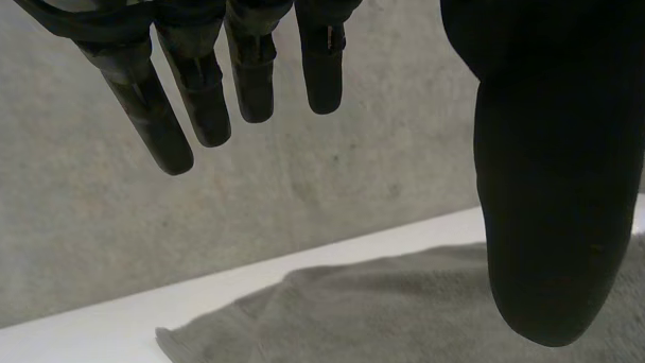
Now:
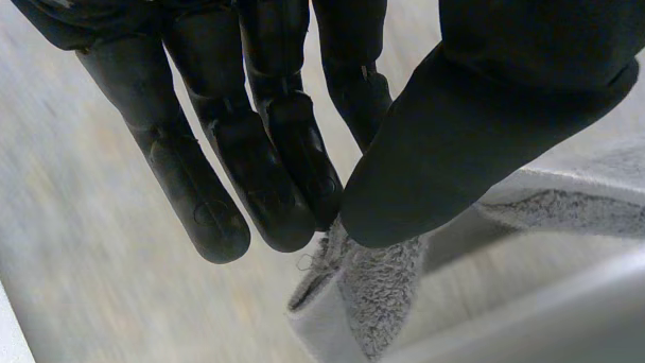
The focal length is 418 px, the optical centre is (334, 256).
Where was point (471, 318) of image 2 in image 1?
[293, 248]
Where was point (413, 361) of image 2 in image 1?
[235, 274]
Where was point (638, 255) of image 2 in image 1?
[433, 219]
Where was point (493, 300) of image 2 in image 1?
[314, 236]
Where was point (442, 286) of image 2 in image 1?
[273, 217]
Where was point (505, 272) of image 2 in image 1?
[328, 214]
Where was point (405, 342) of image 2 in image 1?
[234, 258]
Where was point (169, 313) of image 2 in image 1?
[6, 200]
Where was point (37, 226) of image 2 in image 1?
out of view
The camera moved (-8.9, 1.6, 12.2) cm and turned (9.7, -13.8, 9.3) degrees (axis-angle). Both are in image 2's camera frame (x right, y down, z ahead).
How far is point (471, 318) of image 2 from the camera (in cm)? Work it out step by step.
In image 1: (293, 248)
Lens distortion: small
With the camera's turn undone = (293, 248) rotated by (-9.7, 13.8, -9.3) degrees = (399, 318)
Disparity in x = 399 - 471 = -72 px
Pixels from centre = 399 - 334 = 65 px
Depth = (focal length * move right - pixels from centre * move ahead) / disparity = (418 * (-8.9) - 65 * 12.2) / (-72) = (-3720.2 - 793) / (-72) = -4513.2 / (-72) = 62.7 cm
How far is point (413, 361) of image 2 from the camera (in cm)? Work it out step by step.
In image 1: (235, 274)
Lens distortion: small
With the camera's turn undone = (235, 274) rotated by (-9.7, 13.8, -9.3) degrees = (346, 352)
Disparity in x = 346 - 413 = -67 px
Pixels from centre = 346 - 334 = 12 px
Depth = (focal length * move right - pixels from centre * move ahead) / disparity = (418 * (-8.9) - 12 * 12.2) / (-67) = (-3720.2 - 146.4) / (-67) = -3866.6 / (-67) = 57.7 cm
